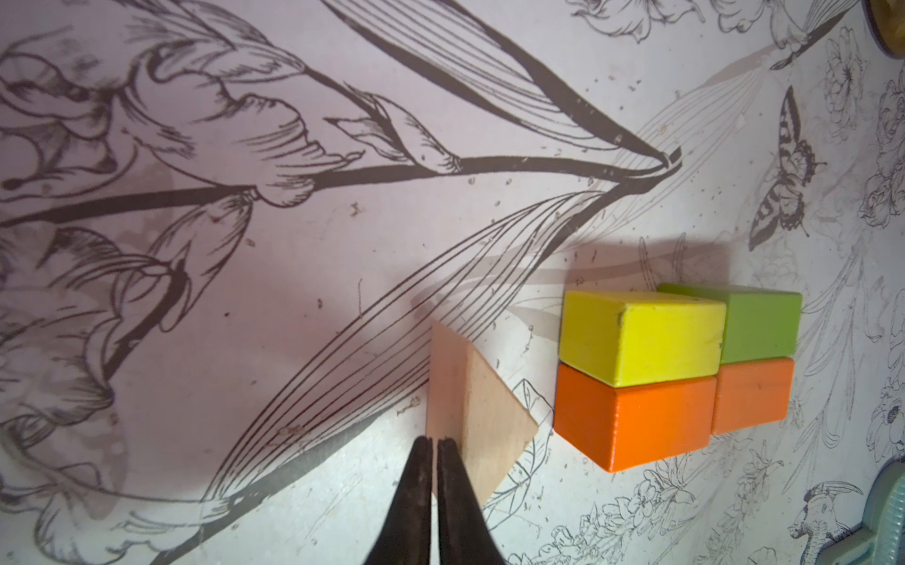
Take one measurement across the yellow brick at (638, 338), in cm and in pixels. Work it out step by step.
True size ≈ 6.6 cm
Opposite edges: (560, 338), (721, 340)
Apparent size = √((721 − 560)² + (340 − 338)²) = 161 px
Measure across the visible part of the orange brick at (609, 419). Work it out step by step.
True size ≈ 6.5 cm
Opposite edges: (555, 415), (710, 428)
Apparent size = √((710 − 555)² + (428 − 415)²) = 156 px
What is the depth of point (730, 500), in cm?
20.4
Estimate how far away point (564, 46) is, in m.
0.129
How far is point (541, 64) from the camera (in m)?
0.126
